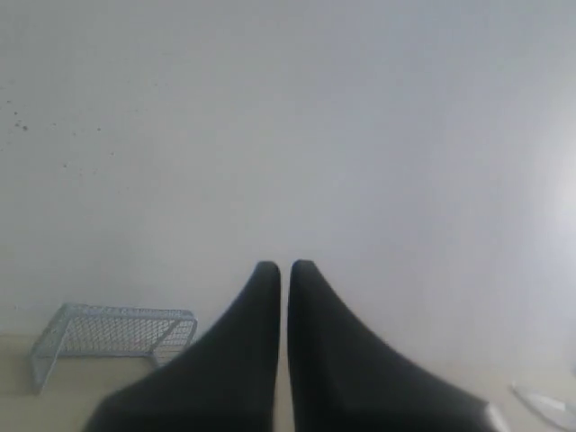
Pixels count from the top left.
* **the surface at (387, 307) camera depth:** 37 in.
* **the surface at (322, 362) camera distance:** 3 in.
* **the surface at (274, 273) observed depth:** 4 in.
